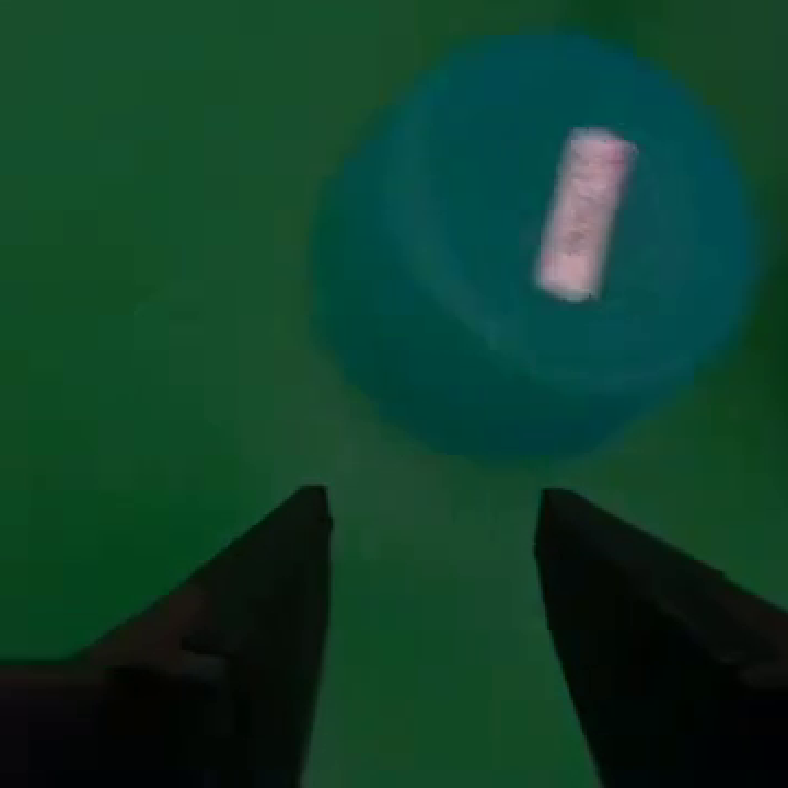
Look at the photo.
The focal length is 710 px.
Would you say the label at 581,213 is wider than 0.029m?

no

